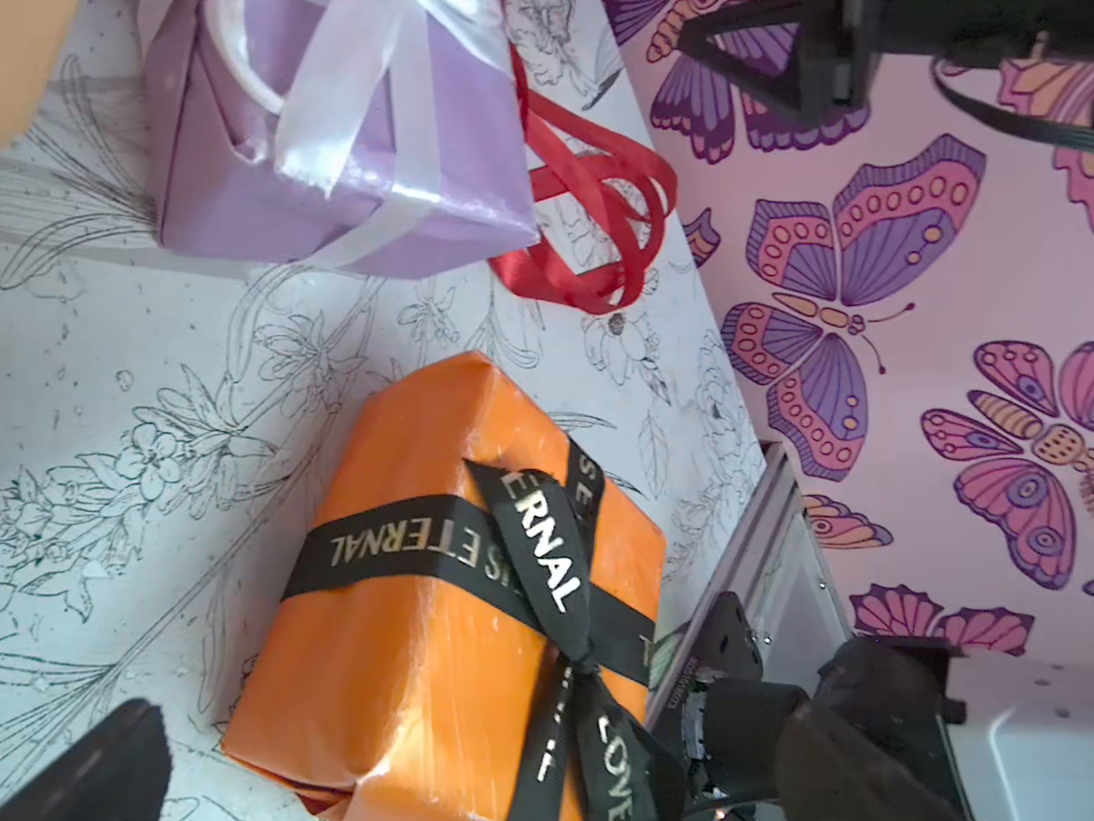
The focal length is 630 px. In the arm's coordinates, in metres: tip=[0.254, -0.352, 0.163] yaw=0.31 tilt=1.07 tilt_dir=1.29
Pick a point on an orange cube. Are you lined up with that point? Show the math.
Orange cube: pixel (416, 612)
Where the gripper would land if lowered vertically: (132, 681)
Gap right in the image ~ 0.046 m
Gap up in the image ~ 0.019 m
Image right, in the arm's axes = (cos(yaw), sin(yaw)) = (cos(0.31), sin(0.31)) = (0.952, 0.305)
Image up, in the arm's axes = (-sin(yaw), cos(yaw)) = (-0.305, 0.952)
Move = gap right * image right + gap up * image up = 0.046 * (0.952, 0.305) + 0.019 * (-0.305, 0.952) = (0.038, 0.032) m
Target = tip + move = (0.254, -0.352) + (0.038, 0.032) = (0.292, -0.320) m
Length of the move = sqrt(0.038**2 + 0.032**2) = 0.050 m
Lined up (within 0.02 m)? 0.050 >= 0.02, so no
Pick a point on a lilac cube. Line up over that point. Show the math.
Lilac cube: pixel (212, 174)
Where the gripper would land if lowered vertically: (132, 681)
Gap right in the image ~ -0.021 m, after correcting for the viewing angle (in raw pixels, the point is right of the landing spot)
Gap up in the image ~ 0.134 m
Image right, in the arm's axes = (cos(yaw), sin(yaw)) = (cos(0.31), sin(0.31)) = (0.952, 0.305)
Image up, in the arm's axes = (-sin(yaw), cos(yaw)) = (-0.305, 0.952)
Move = gap right * image right + gap up * image up = -0.021 * (0.952, 0.305) + 0.134 * (-0.305, 0.952) = (-0.061, 0.121) m
Target = tip + move = (0.254, -0.352) + (-0.061, 0.121) = (0.193, -0.231) m
Length of the move = sqrt((-0.061)**2 + 0.121**2) = 0.136 m
Lined up already (within 0.02 m)? 0.136 >= 0.02, so no
